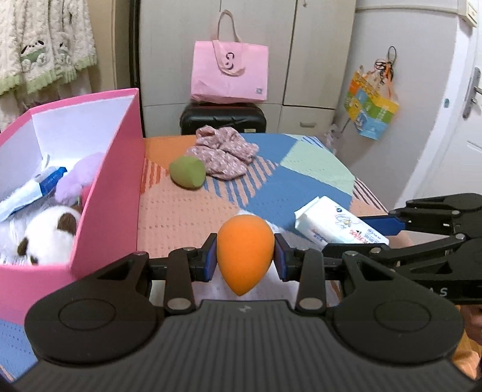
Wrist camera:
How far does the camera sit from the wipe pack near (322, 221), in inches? 7.0 in
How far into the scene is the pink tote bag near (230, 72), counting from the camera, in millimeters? 840 mm
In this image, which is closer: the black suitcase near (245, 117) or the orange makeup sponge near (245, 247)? the orange makeup sponge
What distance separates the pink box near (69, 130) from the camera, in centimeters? 26.9 cm
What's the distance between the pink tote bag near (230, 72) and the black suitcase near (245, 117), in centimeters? 20.2 cm
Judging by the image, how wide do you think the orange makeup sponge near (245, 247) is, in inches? 1.3 in
